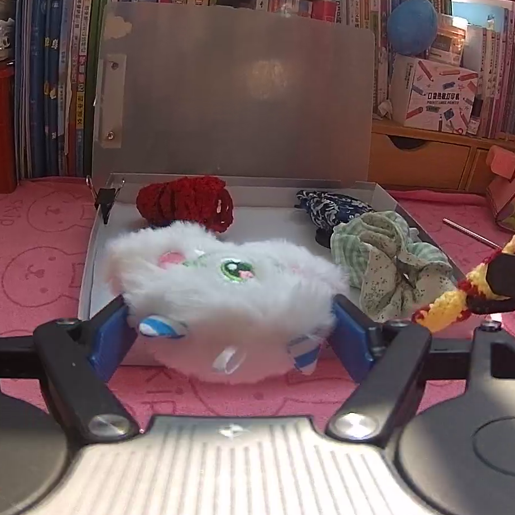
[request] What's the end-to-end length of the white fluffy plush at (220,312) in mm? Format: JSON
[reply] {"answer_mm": 72}
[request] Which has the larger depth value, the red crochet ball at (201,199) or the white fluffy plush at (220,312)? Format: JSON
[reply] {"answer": "red crochet ball"}
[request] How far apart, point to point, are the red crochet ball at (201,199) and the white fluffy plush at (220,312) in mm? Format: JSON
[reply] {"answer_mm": 236}
